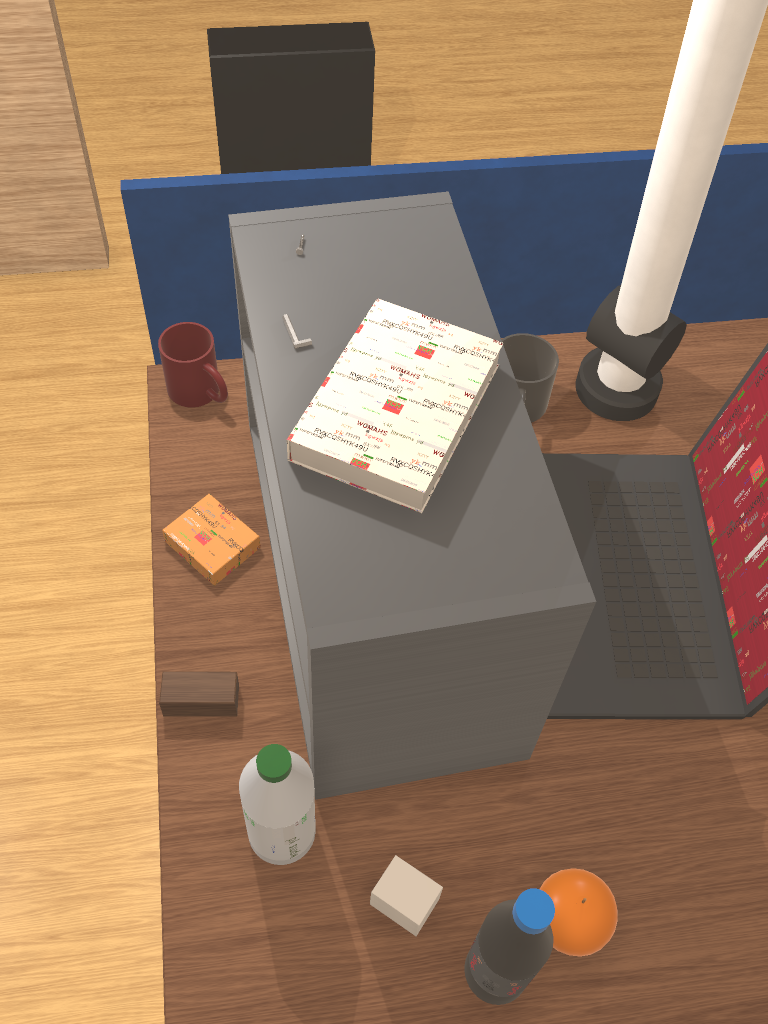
The actual distance between the box at x=211, y=539 and the mug at x=191, y=375 is close to 0.22 m.
In this image, the depth of the block at x=405, y=895 is roughly 1.00 m.
Relative to the camera, the box at x=211, y=539 sits at a depth of 1.23 m.
From the look of it, the book at x=395, y=404 is 0.91 m from the camera.
The estimated distance from the point at x=657, y=526 to the block at x=405, y=895 is 0.54 m.
Looking through the camera, the point at x=667, y=408 is about 1.41 m away.
The point at x=267, y=465 and the book at x=395, y=404 sit about 0.24 m from each other.
The camera is separated from the point at x=267, y=465 by 1.11 m.
